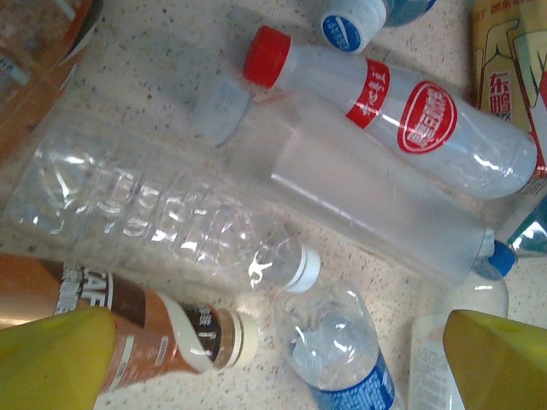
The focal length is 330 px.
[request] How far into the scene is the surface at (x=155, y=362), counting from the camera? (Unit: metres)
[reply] The surface at (x=155, y=362) appears at a camera distance of 0.152 metres.
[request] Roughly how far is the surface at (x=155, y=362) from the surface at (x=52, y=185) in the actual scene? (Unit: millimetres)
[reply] As the crow flies, the surface at (x=155, y=362) to the surface at (x=52, y=185) is 90 millimetres.
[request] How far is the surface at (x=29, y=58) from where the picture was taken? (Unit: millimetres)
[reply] Seen from the camera, the surface at (x=29, y=58) lies at a depth of 113 millimetres.
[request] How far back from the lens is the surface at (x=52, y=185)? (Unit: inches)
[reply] The surface at (x=52, y=185) has a depth from the camera of 4.8 inches.
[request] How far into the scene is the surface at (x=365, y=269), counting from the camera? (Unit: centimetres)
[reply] The range from the camera to the surface at (x=365, y=269) is 25.9 centimetres.
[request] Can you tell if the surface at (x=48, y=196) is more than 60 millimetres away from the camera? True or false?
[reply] true
